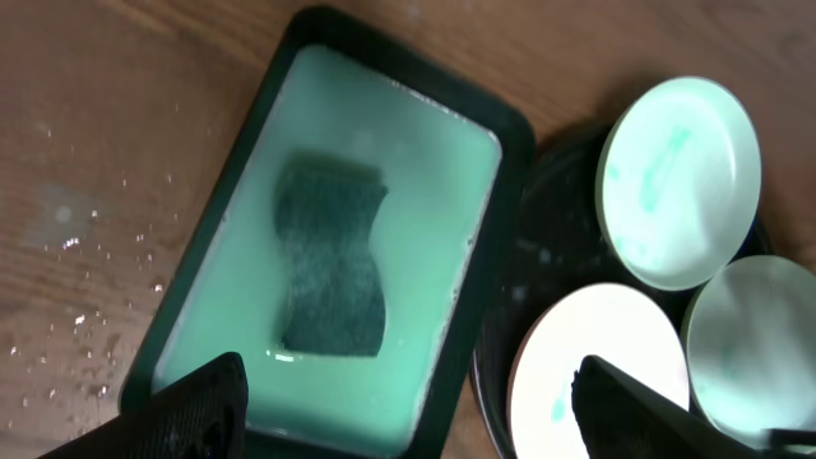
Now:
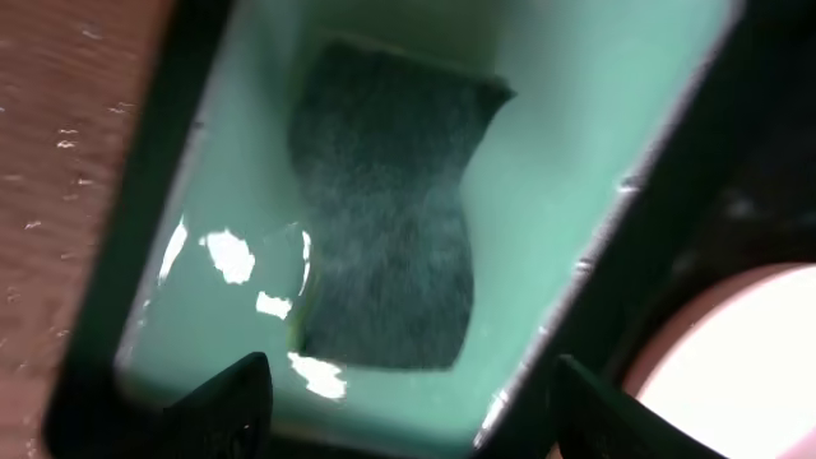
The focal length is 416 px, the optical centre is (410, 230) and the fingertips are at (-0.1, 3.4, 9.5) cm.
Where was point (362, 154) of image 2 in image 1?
[313, 224]
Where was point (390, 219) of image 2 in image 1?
[331, 258]
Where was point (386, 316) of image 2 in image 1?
[332, 317]
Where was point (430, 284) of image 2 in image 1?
[357, 298]
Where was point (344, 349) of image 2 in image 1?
[308, 341]
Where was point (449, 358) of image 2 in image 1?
[374, 349]
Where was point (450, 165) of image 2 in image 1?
[361, 227]
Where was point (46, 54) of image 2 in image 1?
[146, 190]
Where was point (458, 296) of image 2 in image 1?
[375, 308]
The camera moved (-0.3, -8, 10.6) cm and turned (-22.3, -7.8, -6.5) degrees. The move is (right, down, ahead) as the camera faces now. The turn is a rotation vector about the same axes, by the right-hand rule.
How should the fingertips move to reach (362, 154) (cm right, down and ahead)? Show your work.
Match in image 1: (313, 224)
Lens distortion: small
With the camera's turn undone = (313, 224) rotated by (22.3, 7.8, 6.5) degrees = (377, 46)
Parallax in y = 46 - 154 = -108 px
Pixels from centre = 46 - 230 = -184 px
Depth = (focal length × move down - pixels from centre × move ahead) / parallax = (416 × (-8) - (-184) × 10.6) / (-108) = (-3328 - (-1950.4)) / (-108) = -1377.6 / (-108) = 12.8 cm
Right of the camera = (x - centre x) × depth / focal length = (362 - 410) × 12.8 / 416 = -1.5 cm
Down from the camera = (y - centre y) × depth / focal length = (154 - 230) × 12.8 / 416 = -2.3 cm
From the fingertips = (right, down, depth) - fingertips = (-1.5, -2.3, 12.8) - (-0.1, 3.4, 9.5) = (-1.4, -5.7, 3.3) cm
Between the fingers? no
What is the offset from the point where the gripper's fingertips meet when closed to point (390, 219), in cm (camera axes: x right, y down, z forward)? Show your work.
Match in image 1: (331, 258)
Lens distortion: small
With the camera's turn undone = (331, 258) rotated by (22.3, 7.8, 6.5) degrees = (393, 86)
Parallax in y = 86 - 219 = -133 px
Pixels from centre = 86 - 230 = -144 px
Depth = (focal length × move down - pixels from centre × move ahead) / parallax = (416 × (-8) - (-144) × 10.6) / (-133) = (-3328 - (-1526.4)) / (-133) = -1801.6 / (-133) = 13.5 cm
Right of the camera = (x - centre x) × depth / focal length = (390 - 410) × 13.5 / 416 = -0.6 cm
Down from the camera = (y - centre y) × depth / focal length = (219 - 230) × 13.5 / 416 = -0.4 cm
From the fingertips = (right, down, depth) - fingertips = (-0.6, -0.4, 13.5) - (-0.1, 3.4, 9.5) = (-0.5, -3.8, 4.0) cm
Between the fingers? no
